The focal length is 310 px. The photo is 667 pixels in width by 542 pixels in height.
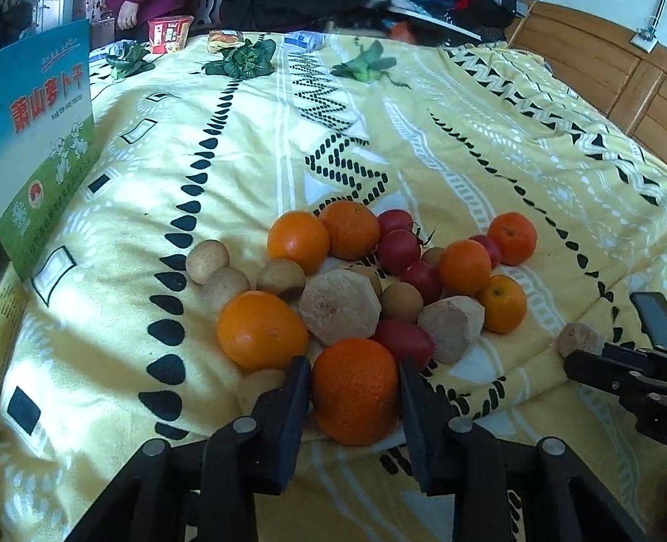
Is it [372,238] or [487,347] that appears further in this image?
[372,238]

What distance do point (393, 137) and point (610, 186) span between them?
365mm

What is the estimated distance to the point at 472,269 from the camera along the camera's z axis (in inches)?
6.29

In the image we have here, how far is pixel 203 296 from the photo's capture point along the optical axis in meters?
0.152

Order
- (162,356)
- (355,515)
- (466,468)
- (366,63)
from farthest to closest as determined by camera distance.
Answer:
(366,63)
(162,356)
(355,515)
(466,468)

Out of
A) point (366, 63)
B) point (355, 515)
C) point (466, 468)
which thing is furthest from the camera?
point (366, 63)

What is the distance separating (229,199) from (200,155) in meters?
0.066

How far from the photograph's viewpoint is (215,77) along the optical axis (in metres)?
0.412

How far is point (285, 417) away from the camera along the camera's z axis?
0.258 feet

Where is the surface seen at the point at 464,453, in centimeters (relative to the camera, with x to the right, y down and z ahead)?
(3.1, 4.5, 6.2)

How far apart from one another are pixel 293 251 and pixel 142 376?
101 millimetres

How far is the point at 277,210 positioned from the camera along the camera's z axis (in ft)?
0.720

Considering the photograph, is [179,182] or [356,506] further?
[179,182]

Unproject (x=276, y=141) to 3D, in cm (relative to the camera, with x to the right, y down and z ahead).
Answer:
(-5.6, -12.4, 27.9)

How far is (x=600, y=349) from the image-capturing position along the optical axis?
0.433 feet

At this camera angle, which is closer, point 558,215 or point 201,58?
point 558,215

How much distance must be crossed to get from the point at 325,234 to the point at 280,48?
0.796 meters

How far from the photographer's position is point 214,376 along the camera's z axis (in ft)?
0.391

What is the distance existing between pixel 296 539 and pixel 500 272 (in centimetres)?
21.1

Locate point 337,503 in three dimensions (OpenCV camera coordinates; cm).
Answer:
(0.0, 8.9, 9.6)

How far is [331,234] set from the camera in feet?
0.625

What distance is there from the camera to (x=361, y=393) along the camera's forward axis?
99mm

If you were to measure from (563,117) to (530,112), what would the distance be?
0.080 meters
